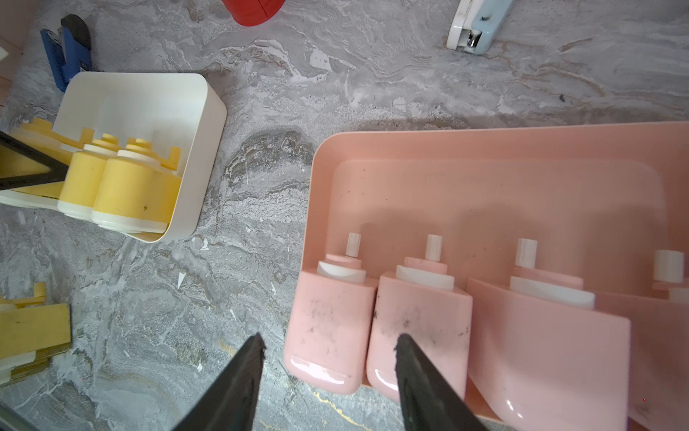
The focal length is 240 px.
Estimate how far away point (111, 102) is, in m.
0.38
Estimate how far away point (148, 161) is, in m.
0.24
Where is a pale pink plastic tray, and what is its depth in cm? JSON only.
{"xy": [585, 189], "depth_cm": 18.8}
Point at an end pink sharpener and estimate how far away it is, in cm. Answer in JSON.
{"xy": [328, 328], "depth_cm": 14.9}
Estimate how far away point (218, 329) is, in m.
0.26
